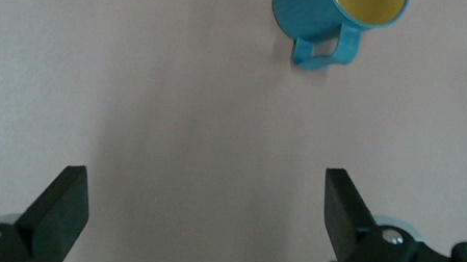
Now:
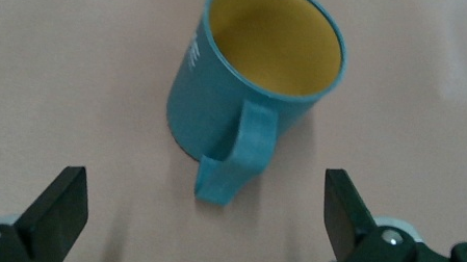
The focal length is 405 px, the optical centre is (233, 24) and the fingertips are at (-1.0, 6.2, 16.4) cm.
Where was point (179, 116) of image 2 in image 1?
[286, 13]
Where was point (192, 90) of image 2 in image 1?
[303, 5]
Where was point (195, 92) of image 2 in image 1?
[305, 6]
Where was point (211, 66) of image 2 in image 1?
out of view
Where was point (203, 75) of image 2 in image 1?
[314, 0]
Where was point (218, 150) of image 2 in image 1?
[313, 38]
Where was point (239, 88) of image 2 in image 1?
[340, 17]
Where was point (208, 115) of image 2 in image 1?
[312, 22]
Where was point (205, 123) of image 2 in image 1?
[308, 25]
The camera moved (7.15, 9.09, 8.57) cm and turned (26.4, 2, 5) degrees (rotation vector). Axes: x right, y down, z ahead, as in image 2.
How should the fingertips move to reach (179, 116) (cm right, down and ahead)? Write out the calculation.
Same point in image 1: (286, 13)
Lens distortion: small
With the camera's turn undone = (286, 13) rotated by (-26.4, -2, -5) degrees = (283, 206)
Shift in x = 283 - 179 = 104 px
Pixels from centre = 283 - 233 = 50 px
Depth = (focal length * move right - pixels from centre * move ahead) / shift = (405 * 7.15 - 50 * 8.57) / 104 = (2895.75 - 428.5) / 104 = 2467.25 / 104 = 23.7 cm
Right of the camera = (x - centre x) * depth / focal length = (179 - 233) * 23.7 / 405 = -3.2 cm
Down from the camera = (y - centre y) * depth / focal length = (116 - 24) * 23.7 / 405 = 5.4 cm
Offset = (right, down, depth) - fingertips = (-3.2, 5.4, 23.7) - (-1.0, 6.2, 16.4) = (-2.2, -0.8, 7.3) cm
If I closed now, would that point be between the fingertips? no
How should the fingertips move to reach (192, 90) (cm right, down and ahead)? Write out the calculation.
Same point in image 1: (303, 5)
Lens distortion: small
With the camera's turn undone = (303, 5) rotated by (-26.4, -2, -5) degrees = (300, 195)
Shift in x = 300 - 192 = 108 px
Pixels from centre = 300 - 233 = 67 px
Depth = (focal length * move right - pixels from centre * move ahead) / shift = (405 * 7.15 - 67 * 8.57) / 108 = (2895.75 - 574.19) / 108 = 2321.56 / 108 = 21.5 cm
Right of the camera = (x - centre x) * depth / focal length = (192 - 233) * 21.5 / 405 = -2.2 cm
Down from the camera = (y - centre y) * depth / focal length = (90 - 24) * 21.5 / 405 = 3.5 cm
Offset = (right, down, depth) - fingertips = (-2.2, 3.5, 21.5) - (-1.0, 6.2, 16.4) = (-1.2, -2.7, 5.1) cm
If I closed now, would that point be between the fingertips? no
